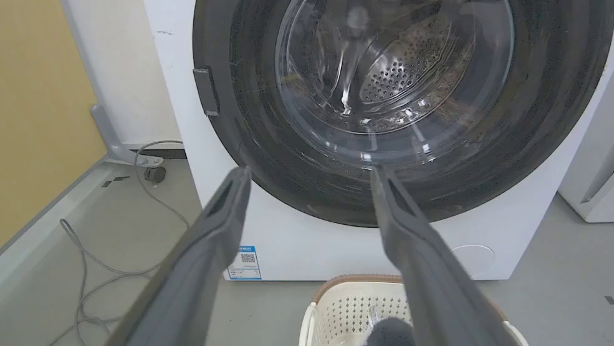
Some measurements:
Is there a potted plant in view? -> No, there's no potted plant to be seen.
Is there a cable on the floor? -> Yes, there is.
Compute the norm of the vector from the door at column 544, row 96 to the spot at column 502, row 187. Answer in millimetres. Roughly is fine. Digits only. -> 137
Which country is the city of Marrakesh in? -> Marrakesh is in Morocco.
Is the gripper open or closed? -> It's open.
